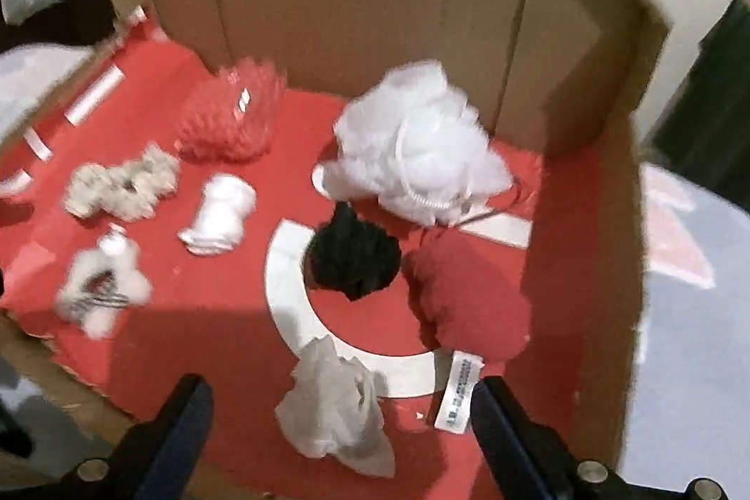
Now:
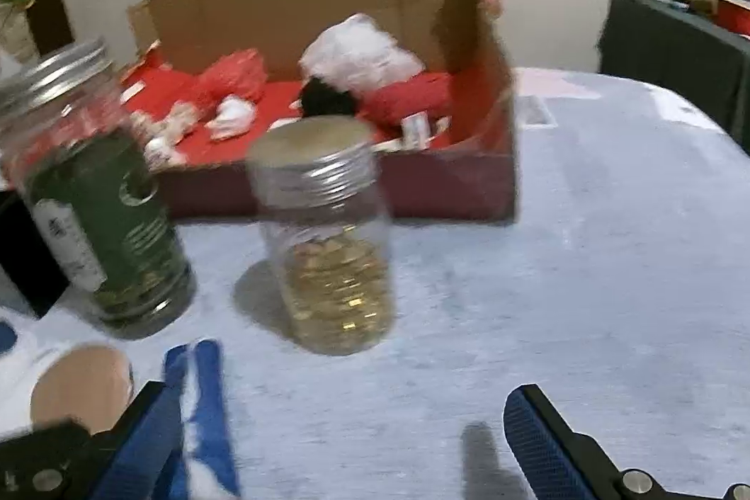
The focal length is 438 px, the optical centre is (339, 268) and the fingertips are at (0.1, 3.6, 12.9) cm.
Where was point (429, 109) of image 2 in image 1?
[490, 358]
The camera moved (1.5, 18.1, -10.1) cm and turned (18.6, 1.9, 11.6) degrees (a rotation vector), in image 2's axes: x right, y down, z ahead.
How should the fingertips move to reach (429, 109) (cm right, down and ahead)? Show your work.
In image 1: (490, 358)
Lens distortion: small
Corrected for the turn = (490, 358) rotated by (-18.6, -1.9, -11.6) degrees = (523, 483)
Parallax in y = 483 − 109 = 374 px
Pixels from centre = 483 − 268 = 215 px
Depth = (focal length × move down − pixels from centre × move ahead) / parallax = (438 × 18.1 − 215 × (-10.1)) / 374 = (7927.8 − (-2171.5)) / 374 = 10099.3 / 374 = 27.0 cm
Right of the camera ≈ 5.9 cm
Down from the camera ≈ -10.5 cm
Offset = (right, down, depth) − fingertips = (5.9, -10.5, 27.0) − (0.1, 3.6, 12.9) = (5.8, -14.1, 14.1) cm
Between the fingers? no
